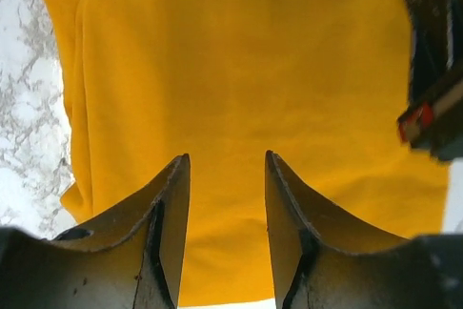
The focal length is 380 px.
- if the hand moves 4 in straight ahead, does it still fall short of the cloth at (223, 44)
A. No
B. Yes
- A.
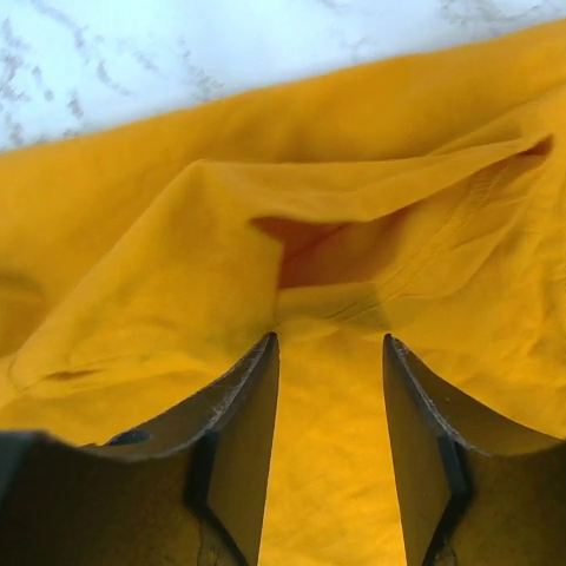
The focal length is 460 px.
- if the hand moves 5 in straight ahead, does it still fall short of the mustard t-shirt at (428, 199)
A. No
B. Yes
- A.
